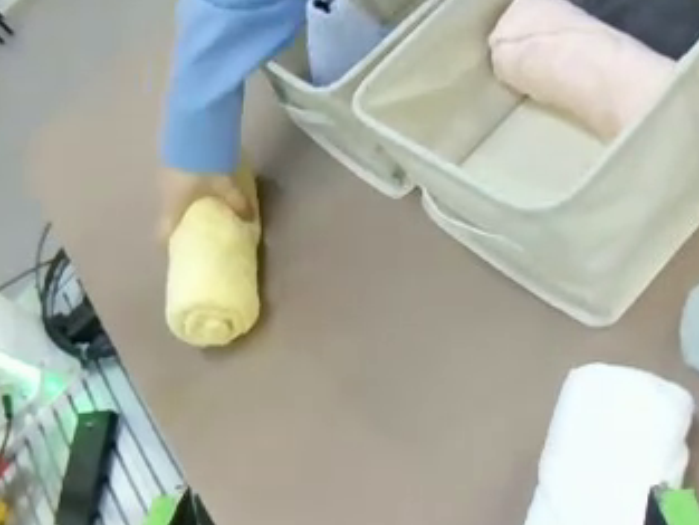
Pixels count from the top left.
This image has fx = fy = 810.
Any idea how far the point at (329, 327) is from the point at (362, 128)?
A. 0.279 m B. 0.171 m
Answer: B
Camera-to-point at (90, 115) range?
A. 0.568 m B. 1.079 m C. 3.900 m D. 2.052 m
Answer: B
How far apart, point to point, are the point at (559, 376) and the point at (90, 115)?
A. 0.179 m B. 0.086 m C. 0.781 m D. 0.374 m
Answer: C
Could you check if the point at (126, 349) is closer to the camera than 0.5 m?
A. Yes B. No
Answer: B
